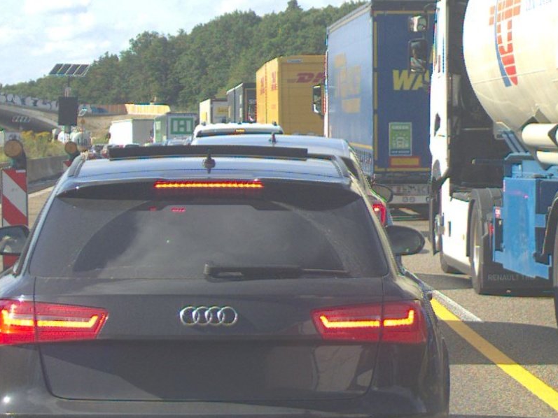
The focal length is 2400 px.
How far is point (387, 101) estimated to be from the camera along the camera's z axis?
1684 inches

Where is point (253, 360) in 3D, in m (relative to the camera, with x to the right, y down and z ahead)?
(-0.09, 0.53, 8.51)

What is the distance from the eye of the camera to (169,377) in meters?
8.52

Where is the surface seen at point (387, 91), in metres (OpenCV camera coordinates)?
(1.93, -2.09, 42.66)

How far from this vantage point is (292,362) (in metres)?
8.33

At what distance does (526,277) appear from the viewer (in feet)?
75.3

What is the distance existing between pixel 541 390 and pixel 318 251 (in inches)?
248

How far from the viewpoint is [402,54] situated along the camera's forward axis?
138 feet

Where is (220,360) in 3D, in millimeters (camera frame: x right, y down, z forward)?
(-207, 531, 8466)

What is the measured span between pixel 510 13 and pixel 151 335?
47.0 ft

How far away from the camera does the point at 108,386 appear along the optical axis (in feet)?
27.7

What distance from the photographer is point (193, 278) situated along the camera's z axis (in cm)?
851

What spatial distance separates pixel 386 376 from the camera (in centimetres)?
853

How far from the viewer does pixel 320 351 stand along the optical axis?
334 inches

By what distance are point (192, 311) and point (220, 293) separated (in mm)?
120
